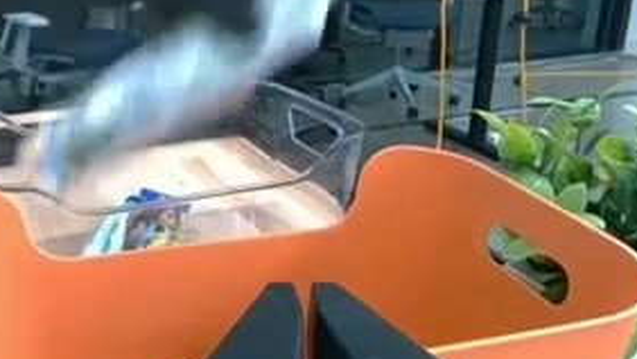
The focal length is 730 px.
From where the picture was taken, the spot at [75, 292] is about 369 mm away.
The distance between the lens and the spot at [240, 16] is 266 mm.
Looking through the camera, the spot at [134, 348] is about 389 mm away.
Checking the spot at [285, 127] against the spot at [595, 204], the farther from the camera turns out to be the spot at [285, 127].
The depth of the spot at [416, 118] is 3632 mm.
